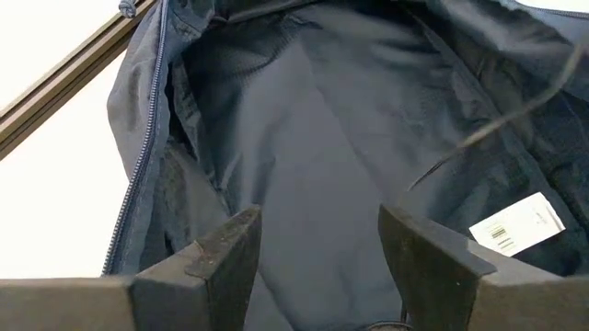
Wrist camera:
Distance and direction, both horizontal and vertical, from the gripper's aim to the white label at pixel column 521, row 225? Answer: right 16.2 centimetres, down 6.4 centimetres
Distance the end effector must still advance to come level with the white label at pixel column 521, row 225? Answer: roughly 10.2 centimetres
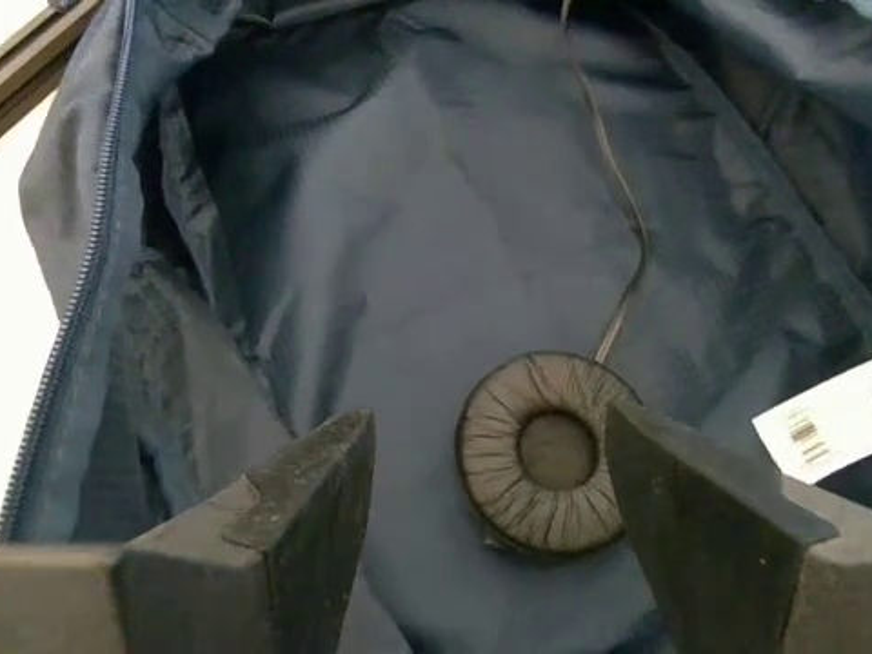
Distance the end effector must still advance to come level with the white barcode label at pixel column 840, row 418? Answer: roughly 11.1 centimetres
